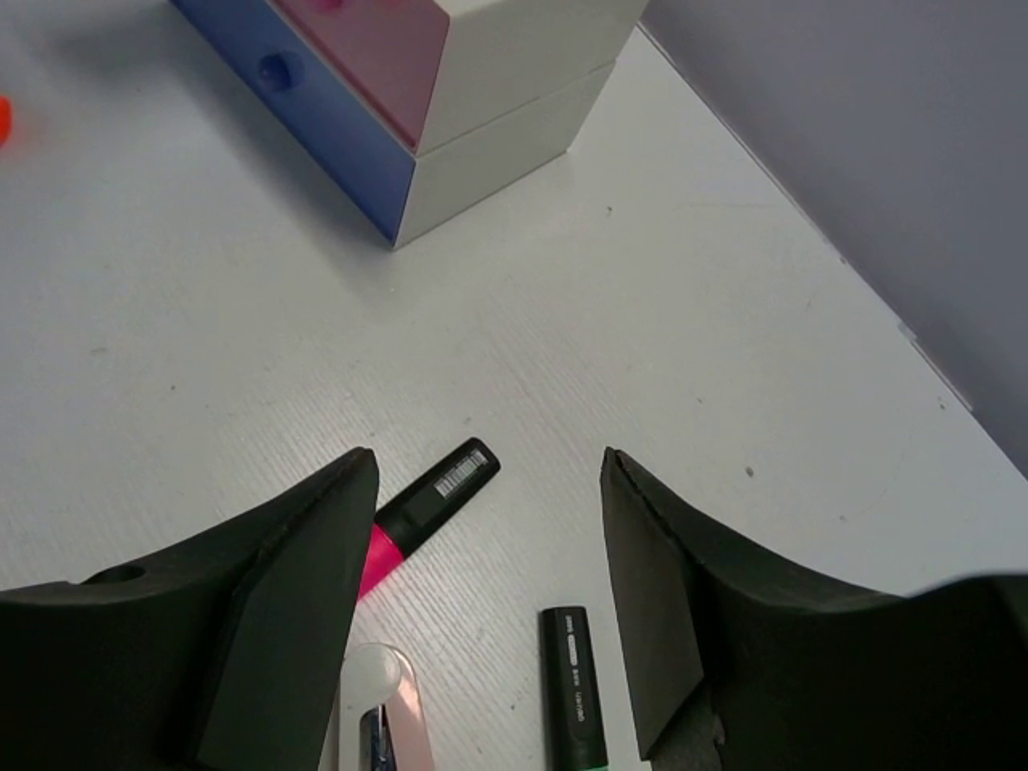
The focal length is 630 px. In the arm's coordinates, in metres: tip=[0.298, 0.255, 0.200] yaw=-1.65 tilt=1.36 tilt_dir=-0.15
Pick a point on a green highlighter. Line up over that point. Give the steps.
Green highlighter: pixel (571, 667)
Where the gripper would land: (382, 589)
Gap right in the picture ≈ 0.093 m
Gap up in the picture ≈ -0.034 m
Picture right, in the arm's axes = (cos(yaw), sin(yaw)) = (cos(-1.65), sin(-1.65)) = (-0.079, -0.997)
Picture up, in the arm's axes = (-sin(yaw), cos(yaw)) = (0.997, -0.079)
Move = gap right × picture right + gap up × picture up = 0.093 × (-0.079, -0.997) + (-0.034) × (0.997, -0.079) = (-0.041, -0.090) m
New position = tip + move = (0.298, 0.255) + (-0.041, -0.090) = (0.257, 0.165) m
Distance to move = √((-0.041)² + (-0.090)²) = 0.099 m
Lined up before the move (within 0.02 m)? 0.099 ≥ 0.02, so no
